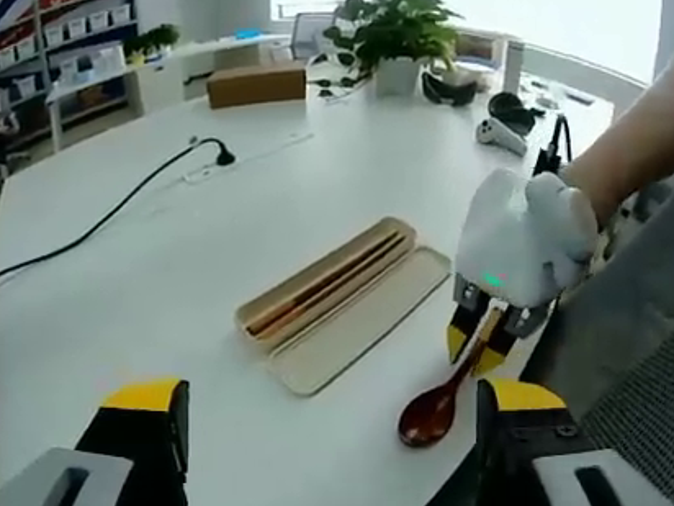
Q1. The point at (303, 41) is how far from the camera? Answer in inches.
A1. 112.1 inches or so.

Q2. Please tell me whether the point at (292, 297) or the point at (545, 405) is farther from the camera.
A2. The point at (292, 297) is further away.

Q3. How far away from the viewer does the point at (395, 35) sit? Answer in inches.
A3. That's 34.0 inches.

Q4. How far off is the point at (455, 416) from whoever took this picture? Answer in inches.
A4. 10.3 inches.

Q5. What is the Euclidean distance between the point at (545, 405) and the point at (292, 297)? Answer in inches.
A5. approx 11.8 inches

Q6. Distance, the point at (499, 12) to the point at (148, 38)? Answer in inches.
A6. About 122.4 inches, straight-line.

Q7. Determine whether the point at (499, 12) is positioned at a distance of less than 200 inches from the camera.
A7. Yes

